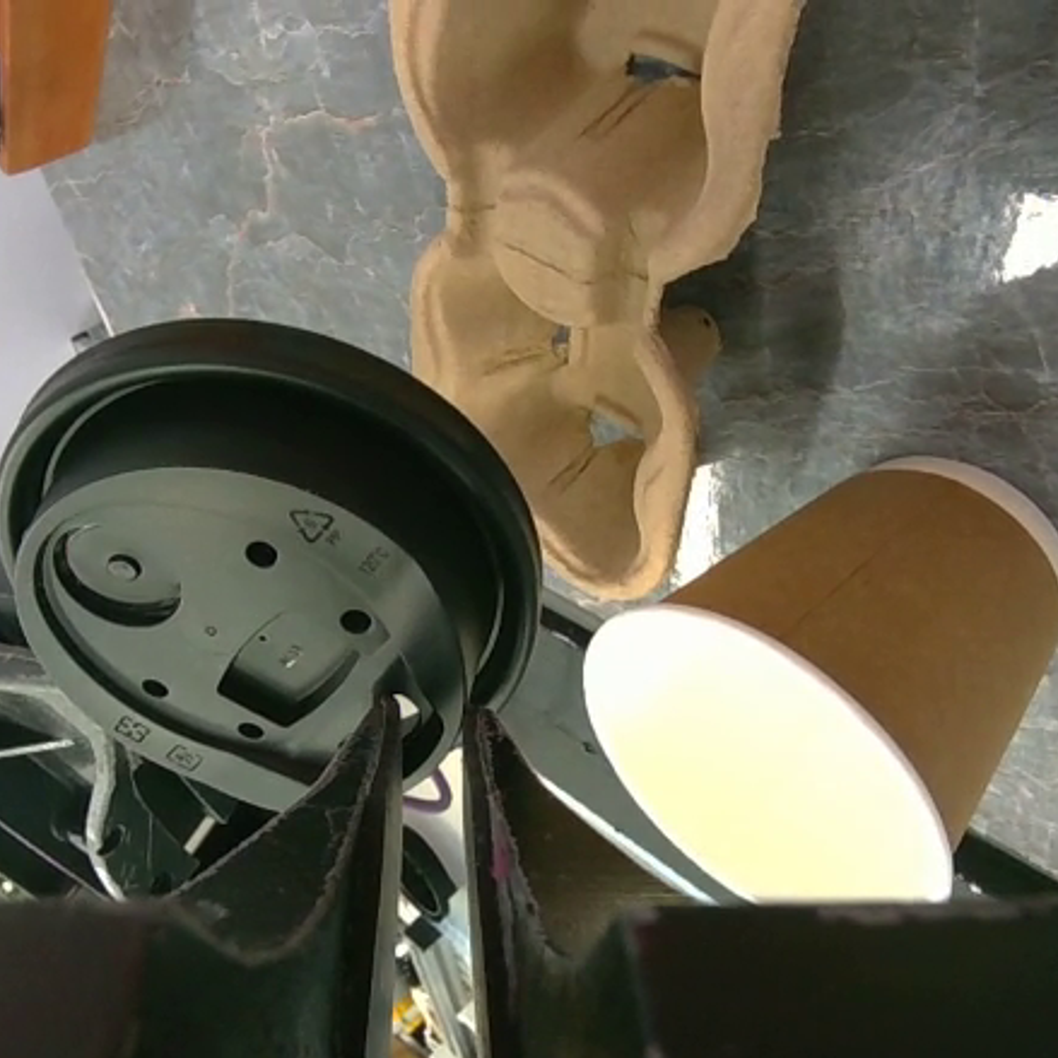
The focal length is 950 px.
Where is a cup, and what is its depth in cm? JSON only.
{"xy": [813, 712], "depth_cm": 17.3}
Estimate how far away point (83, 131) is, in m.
0.483
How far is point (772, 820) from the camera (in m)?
0.203
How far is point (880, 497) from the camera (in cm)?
21.7
